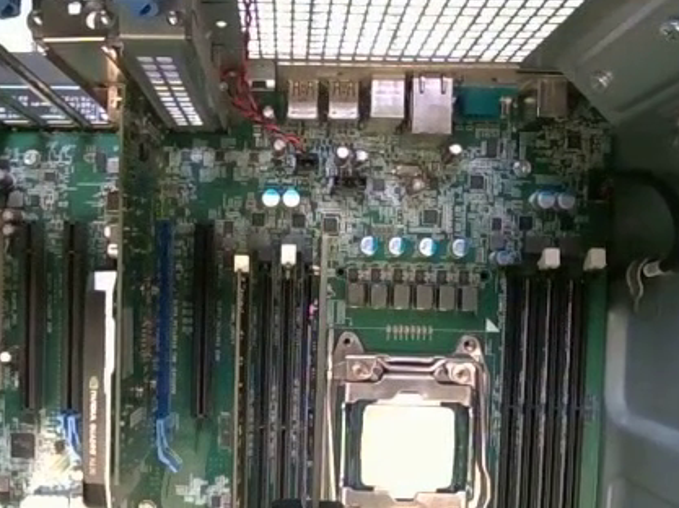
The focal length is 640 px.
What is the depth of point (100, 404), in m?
0.235
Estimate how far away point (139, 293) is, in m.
0.256
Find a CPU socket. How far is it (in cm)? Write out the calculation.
Location: (411, 414)
Endpoints: (332, 444), (485, 440)
Span in the image = sqrt((485 - 332)^2 + (444 - 440)^2) = 153 px
True span: about 7.1 cm
Distance from the camera = focal length * true span / span in the image = 640 * 7.1 / 153 = 29.7 cm
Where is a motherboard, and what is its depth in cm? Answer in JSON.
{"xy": [186, 331], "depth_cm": 30.3}
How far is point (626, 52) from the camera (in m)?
0.203
